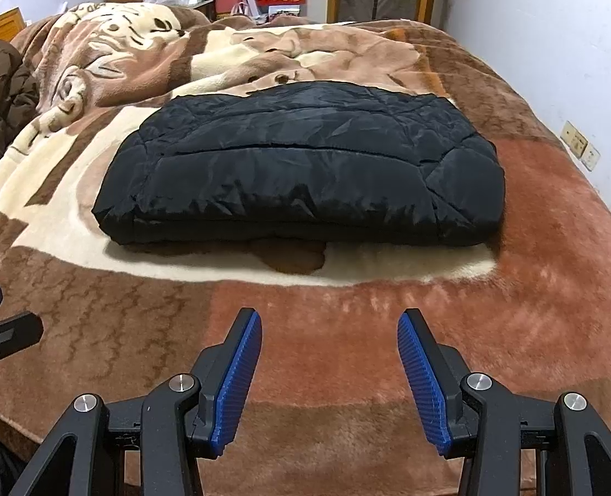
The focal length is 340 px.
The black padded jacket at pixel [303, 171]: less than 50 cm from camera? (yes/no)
yes

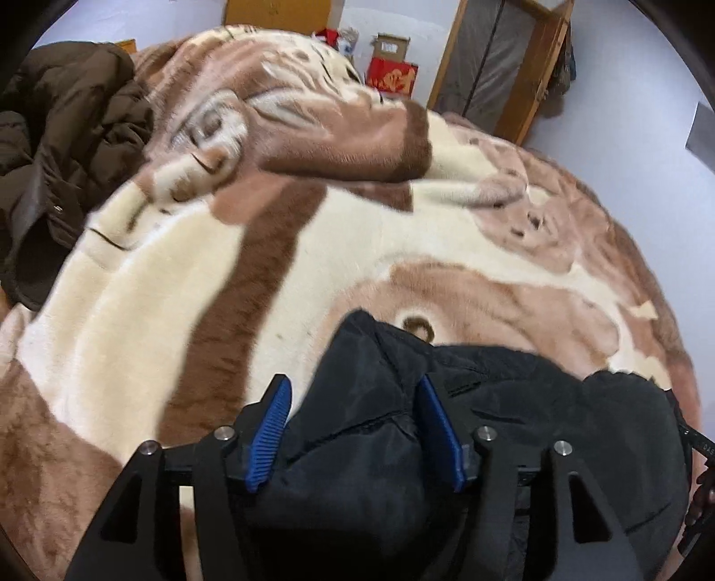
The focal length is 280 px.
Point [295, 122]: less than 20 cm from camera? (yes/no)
no

